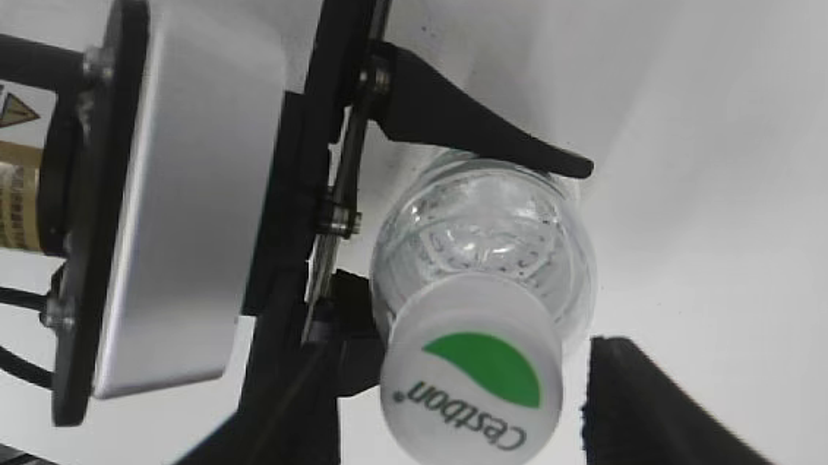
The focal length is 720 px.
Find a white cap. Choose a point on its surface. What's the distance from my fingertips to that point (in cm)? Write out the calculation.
Where the fingertips would meet: pixel (465, 394), depth ≈ 12.1 cm
White cap: pixel (473, 364), depth ≈ 11.7 cm
Ahead = object depth − fingertip depth = 11.7 − 12.1 = -0.4 cm
Right of the fingertips ≈ 0.1 cm
Down from the fingertips ≈ -0.6 cm
Distance = √(ahead² + right² + down²) = √((-0.4)² + 0.1² + (-0.6)²) = 0.7 cm
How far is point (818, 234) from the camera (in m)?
0.28
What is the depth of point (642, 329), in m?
0.29
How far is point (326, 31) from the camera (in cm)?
19.1
